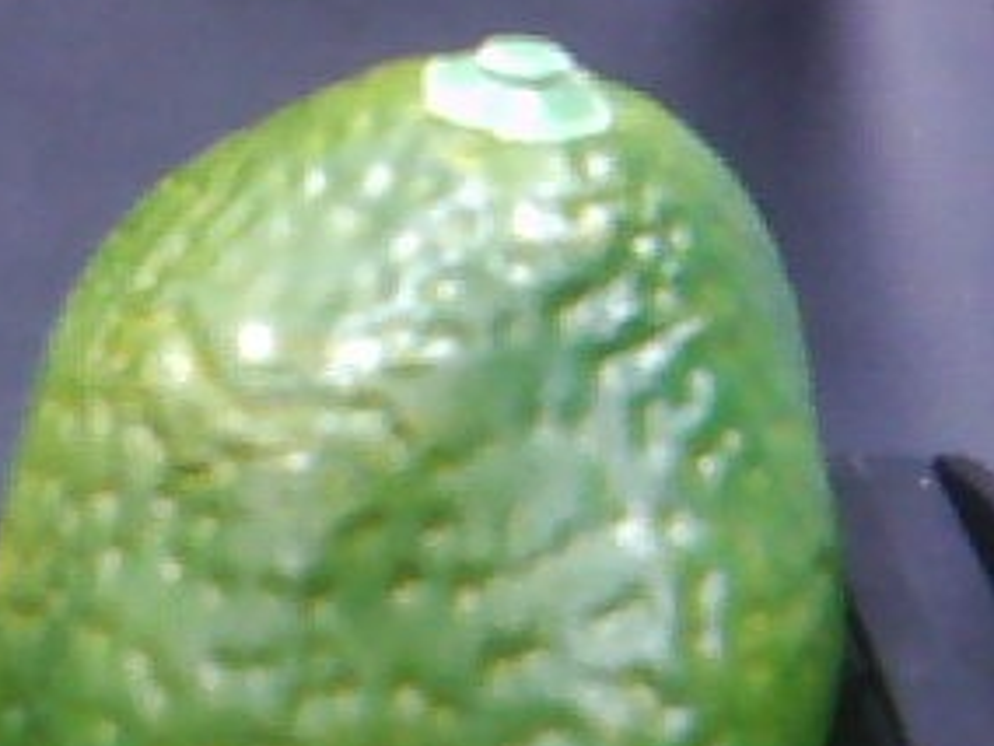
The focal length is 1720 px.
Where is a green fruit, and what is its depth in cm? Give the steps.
Position in the image: (407, 621)
Edge pixels: (1, 530), (834, 530)
Apparent size = 834 - 1 = 833 px
Physical size ≈ 4.9 cm
Distance from the camera = focal length × physical size / apparent size = 1720 × 4.9 / 833 = 10.1 cm
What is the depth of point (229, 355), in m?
0.101
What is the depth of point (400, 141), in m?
0.110
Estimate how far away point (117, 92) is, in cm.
69.2
